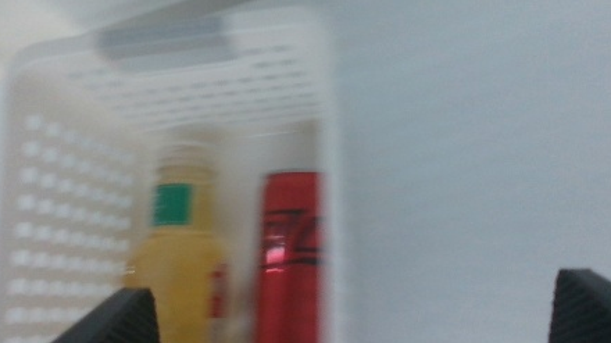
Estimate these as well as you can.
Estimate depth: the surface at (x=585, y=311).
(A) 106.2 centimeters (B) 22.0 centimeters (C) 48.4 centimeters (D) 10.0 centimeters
D
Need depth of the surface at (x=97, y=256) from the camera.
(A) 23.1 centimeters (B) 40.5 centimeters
B
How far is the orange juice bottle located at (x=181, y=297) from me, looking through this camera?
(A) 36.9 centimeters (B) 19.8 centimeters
A
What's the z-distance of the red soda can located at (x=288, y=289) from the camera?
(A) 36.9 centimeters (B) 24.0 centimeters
A
